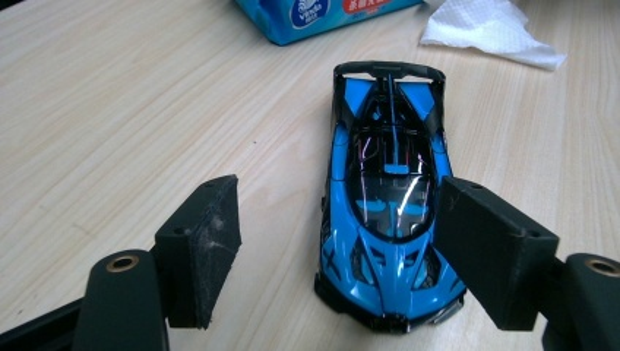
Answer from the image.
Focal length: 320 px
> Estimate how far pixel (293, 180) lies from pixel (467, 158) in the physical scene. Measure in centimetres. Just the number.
10.9
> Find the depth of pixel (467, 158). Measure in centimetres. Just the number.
19.6
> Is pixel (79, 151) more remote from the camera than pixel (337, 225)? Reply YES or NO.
YES.
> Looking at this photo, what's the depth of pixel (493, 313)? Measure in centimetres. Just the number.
7.6
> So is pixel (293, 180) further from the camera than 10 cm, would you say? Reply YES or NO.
YES.
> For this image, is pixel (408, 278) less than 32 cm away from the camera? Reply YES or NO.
YES.
